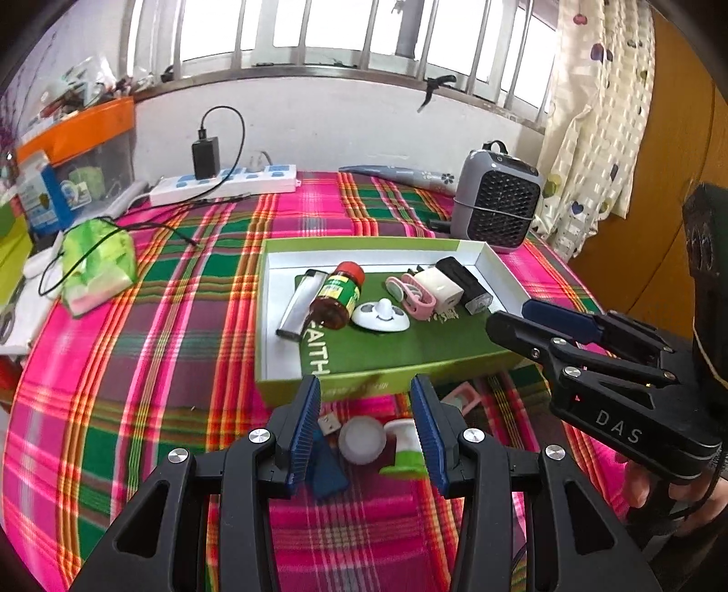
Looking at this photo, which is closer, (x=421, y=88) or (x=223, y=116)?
(x=223, y=116)

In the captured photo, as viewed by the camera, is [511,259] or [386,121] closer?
[511,259]

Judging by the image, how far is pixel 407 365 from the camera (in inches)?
8.17

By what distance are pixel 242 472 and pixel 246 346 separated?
15.2 cm

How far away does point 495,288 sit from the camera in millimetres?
285

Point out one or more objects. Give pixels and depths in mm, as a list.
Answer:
- green tray (364, 387): 170 mm
- plaid cloth (181, 291): 227 mm
- blue USB stick (326, 460): 139 mm
- white charger (436, 284): 250 mm
- black block (463, 284): 258 mm
- red-capped bottle (339, 296): 205 mm

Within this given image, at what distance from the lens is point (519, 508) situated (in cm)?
13.3

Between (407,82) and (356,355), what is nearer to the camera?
(356,355)

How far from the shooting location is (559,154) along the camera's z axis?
478mm

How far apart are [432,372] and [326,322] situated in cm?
8.9

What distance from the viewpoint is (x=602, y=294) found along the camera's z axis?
0.79 metres

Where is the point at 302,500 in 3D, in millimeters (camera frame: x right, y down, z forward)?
(-35, 109, 132)

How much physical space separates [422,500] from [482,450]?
0.338 feet

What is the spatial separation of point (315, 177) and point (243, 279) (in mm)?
300

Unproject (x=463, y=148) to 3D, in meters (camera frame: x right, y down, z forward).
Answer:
(0.266, -0.427, 0.622)

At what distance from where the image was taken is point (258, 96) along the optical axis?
436 millimetres

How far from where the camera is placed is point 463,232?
32.8 centimetres

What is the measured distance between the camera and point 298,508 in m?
0.13
